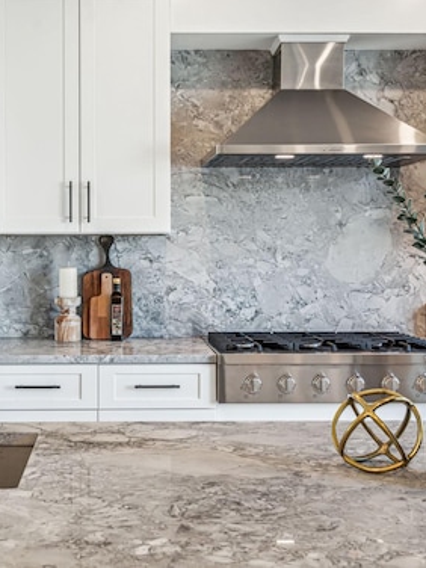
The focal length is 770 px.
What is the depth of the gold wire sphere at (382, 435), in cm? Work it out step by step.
Edges: (330, 430), (424, 430)
Actual size ~ 16.3 cm
Size in the image = 424 - 330 = 94 px
Depth = focal length * actual size / size in the image = 770 * 16.3 / 94 = 133.5 cm
